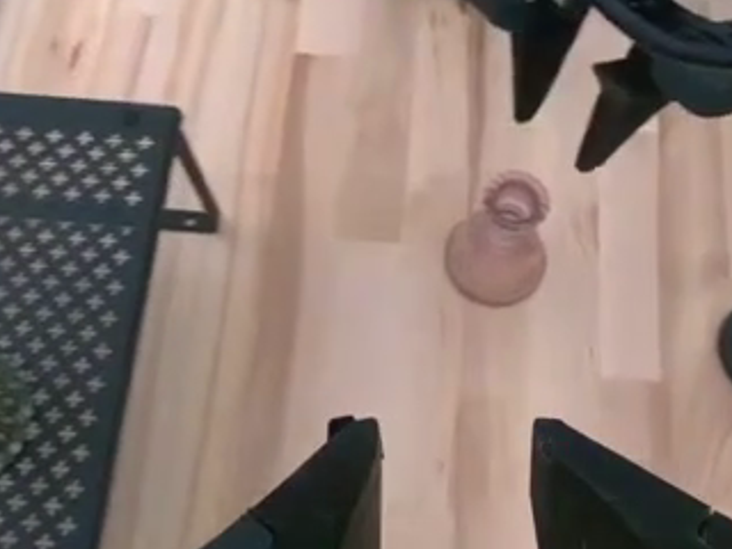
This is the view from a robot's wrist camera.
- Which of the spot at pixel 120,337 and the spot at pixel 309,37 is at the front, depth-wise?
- the spot at pixel 120,337
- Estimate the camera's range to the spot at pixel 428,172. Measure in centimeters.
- ~54.0 cm
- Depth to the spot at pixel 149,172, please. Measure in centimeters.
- ~38.7 cm
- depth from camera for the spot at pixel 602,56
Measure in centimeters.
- ~57.8 cm
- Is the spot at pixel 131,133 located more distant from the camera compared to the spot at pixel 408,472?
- no
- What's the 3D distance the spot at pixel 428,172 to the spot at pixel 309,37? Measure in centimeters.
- ~14.7 cm
